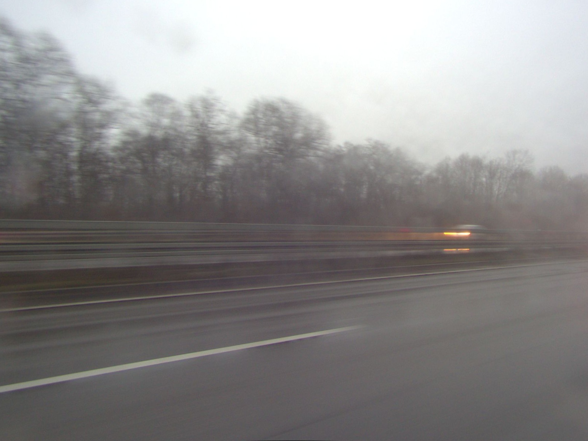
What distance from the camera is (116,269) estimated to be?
8308 mm

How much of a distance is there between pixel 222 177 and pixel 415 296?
1476 inches

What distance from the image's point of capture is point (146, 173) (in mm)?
36335

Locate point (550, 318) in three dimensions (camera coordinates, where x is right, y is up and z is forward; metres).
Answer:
(4.23, -1.55, 5.95)

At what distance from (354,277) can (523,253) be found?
38.8ft

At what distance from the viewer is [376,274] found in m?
10.5

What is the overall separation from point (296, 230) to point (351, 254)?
211cm

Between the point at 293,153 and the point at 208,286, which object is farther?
the point at 293,153

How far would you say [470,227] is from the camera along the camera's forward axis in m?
16.1

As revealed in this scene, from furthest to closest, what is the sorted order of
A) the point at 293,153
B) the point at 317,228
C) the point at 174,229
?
the point at 293,153 > the point at 317,228 > the point at 174,229

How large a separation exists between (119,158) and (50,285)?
108 ft

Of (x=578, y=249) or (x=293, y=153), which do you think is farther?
(x=293, y=153)

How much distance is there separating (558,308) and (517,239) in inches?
490

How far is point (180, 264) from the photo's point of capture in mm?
9305

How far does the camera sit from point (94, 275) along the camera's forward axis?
782 cm

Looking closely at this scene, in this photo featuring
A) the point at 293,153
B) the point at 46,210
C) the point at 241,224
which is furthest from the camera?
the point at 293,153

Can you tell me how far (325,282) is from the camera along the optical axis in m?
9.19

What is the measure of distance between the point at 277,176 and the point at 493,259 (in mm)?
29282

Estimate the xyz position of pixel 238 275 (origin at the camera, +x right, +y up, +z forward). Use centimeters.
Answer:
(-142, -136, 929)

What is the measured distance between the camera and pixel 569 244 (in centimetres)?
2159

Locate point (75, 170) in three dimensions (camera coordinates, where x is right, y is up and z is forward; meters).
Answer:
(-20.96, 4.62, 34.73)

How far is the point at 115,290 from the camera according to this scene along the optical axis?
781 centimetres

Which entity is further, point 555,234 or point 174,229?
point 555,234
